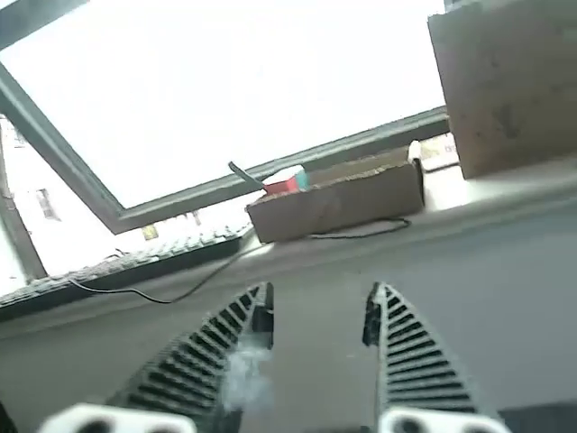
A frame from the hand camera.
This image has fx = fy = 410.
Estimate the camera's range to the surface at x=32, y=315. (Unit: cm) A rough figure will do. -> About 54 centimetres
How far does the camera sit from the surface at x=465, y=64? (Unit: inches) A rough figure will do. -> About 16 inches
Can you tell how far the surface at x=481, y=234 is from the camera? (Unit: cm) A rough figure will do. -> About 40 centimetres
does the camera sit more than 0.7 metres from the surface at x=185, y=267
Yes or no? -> No
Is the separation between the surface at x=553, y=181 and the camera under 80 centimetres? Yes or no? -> Yes
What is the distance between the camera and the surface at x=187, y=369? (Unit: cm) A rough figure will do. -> About 9 centimetres
